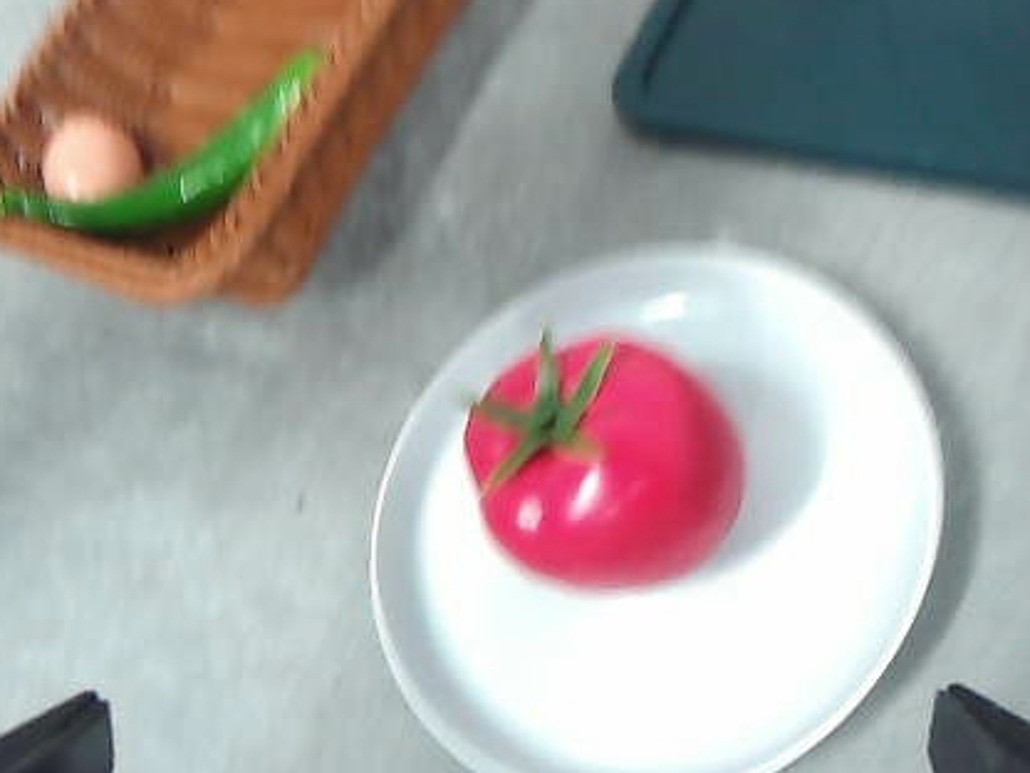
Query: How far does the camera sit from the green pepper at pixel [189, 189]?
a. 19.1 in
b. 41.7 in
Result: a
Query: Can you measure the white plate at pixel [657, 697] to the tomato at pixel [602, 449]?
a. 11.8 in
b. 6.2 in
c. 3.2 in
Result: c
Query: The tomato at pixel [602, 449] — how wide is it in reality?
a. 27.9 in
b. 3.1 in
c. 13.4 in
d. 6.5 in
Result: b
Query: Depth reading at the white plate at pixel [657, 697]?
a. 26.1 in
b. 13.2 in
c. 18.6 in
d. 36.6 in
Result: b
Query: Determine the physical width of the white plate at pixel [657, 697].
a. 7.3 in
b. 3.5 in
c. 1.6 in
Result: a
